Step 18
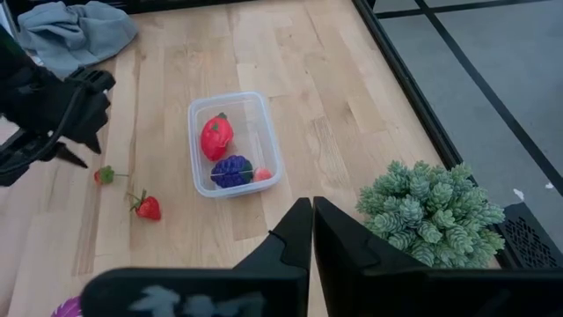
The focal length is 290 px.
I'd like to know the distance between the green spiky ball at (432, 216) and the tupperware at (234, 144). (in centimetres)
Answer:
Roughly 30.5 cm
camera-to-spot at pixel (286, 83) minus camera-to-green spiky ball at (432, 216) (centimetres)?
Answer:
Roughly 25.0 cm
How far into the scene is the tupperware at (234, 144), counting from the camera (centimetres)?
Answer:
Roughly 47.0 cm
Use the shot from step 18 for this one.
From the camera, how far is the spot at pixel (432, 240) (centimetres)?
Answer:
Roughly 27.3 cm
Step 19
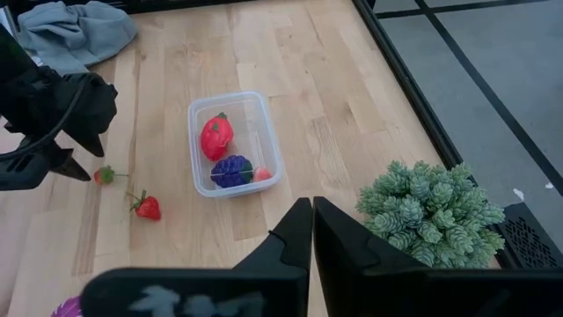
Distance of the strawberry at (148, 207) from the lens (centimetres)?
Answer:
Roughly 39.0 cm
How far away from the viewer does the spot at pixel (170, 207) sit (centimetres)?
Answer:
Roughly 41.6 cm
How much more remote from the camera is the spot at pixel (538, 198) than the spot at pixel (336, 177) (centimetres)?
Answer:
Roughly 89.9 cm
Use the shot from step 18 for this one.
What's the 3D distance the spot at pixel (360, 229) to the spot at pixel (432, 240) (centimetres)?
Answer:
Roughly 24.0 cm
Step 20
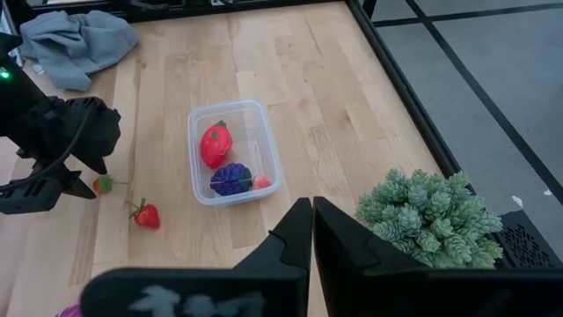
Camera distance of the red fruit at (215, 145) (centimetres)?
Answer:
Roughly 42.7 cm
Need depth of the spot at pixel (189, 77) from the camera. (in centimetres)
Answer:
Roughly 56.3 cm
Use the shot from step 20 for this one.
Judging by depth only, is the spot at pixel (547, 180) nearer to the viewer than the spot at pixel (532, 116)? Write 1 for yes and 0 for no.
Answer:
1
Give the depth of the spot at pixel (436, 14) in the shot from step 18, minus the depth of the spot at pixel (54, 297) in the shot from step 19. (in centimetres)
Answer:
172.5 cm
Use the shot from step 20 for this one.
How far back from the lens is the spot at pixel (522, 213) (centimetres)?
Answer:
Roughly 71.8 cm
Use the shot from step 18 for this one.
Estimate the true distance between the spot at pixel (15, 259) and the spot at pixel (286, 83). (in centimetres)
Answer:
Roughly 48.7 cm
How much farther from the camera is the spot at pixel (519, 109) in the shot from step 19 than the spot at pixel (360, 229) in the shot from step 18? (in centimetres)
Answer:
155.5 cm
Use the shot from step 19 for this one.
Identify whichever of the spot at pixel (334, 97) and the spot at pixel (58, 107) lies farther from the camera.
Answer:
The spot at pixel (334, 97)
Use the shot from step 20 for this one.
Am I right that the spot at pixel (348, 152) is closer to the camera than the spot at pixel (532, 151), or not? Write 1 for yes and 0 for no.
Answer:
1
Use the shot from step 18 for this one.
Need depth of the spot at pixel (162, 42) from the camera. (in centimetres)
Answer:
Roughly 59.6 cm
